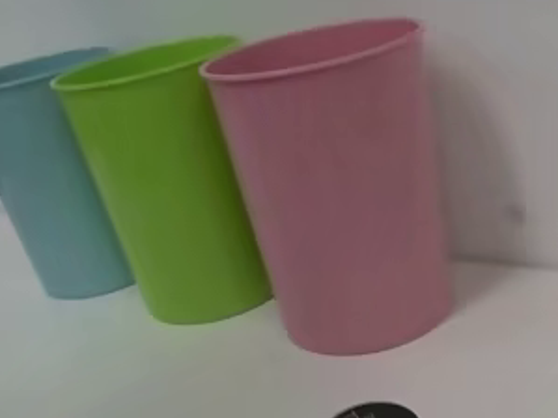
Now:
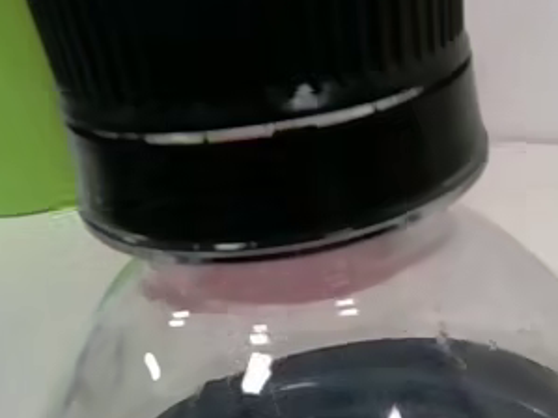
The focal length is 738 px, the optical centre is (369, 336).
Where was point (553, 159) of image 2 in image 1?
out of view
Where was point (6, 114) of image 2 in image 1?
[195, 259]
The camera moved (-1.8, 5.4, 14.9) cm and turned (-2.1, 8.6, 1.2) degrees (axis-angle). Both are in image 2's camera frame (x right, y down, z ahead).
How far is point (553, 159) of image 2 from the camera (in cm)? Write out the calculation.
Same point in image 1: out of view, so can't triangulate
Estimated depth ≈ 46.9 cm
